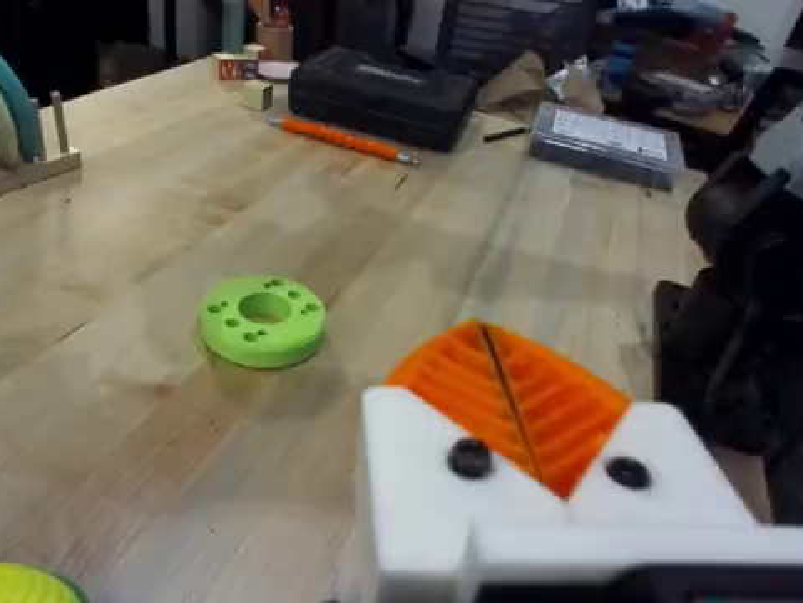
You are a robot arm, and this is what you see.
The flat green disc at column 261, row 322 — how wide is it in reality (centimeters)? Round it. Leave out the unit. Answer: 9
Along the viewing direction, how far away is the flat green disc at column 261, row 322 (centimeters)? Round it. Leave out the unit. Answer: 45
